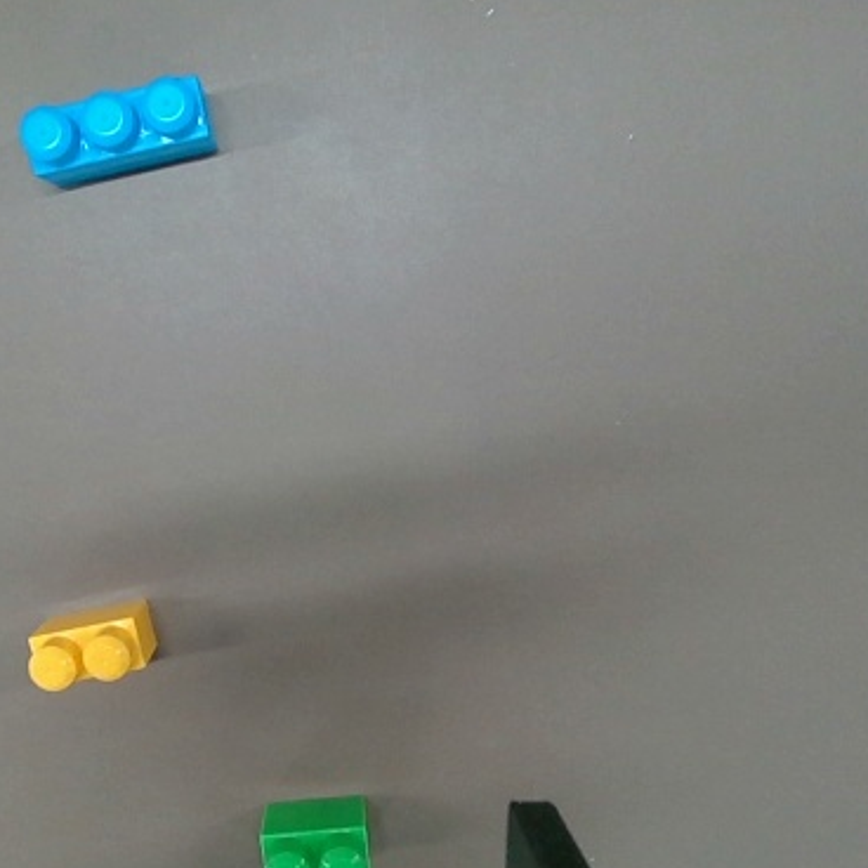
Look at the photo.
**If we only count the gripper's forward direction, how far is the green brick from the fingertips in mm?**
About 356 millimetres.

**How far must the end effector move forward until its tips are level with the block seen at (137, 128) in mm?**
About 320 millimetres.

**From the gripper's perspective, how far above or below its aim is the green brick in mm?**
182 millimetres down.

